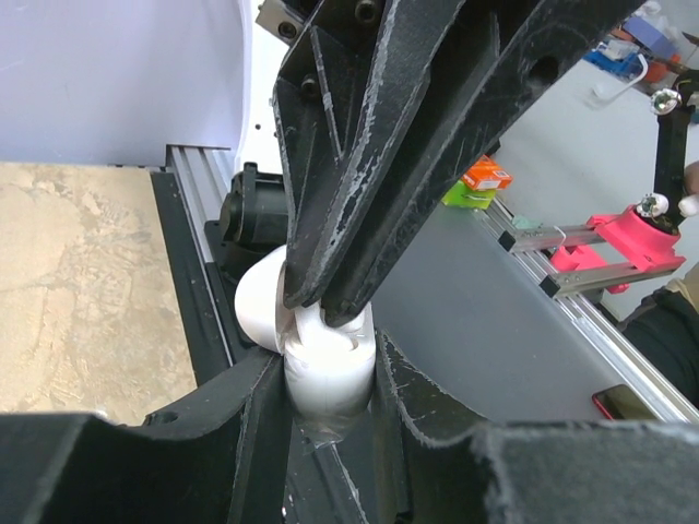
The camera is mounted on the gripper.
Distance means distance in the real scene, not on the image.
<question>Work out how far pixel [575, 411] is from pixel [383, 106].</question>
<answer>54.7 cm.</answer>
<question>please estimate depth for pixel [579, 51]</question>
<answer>10.1 cm.</answer>
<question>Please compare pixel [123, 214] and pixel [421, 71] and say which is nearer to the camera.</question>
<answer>Pixel [421, 71].</answer>
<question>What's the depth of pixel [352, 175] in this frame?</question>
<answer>9.7 cm.</answer>
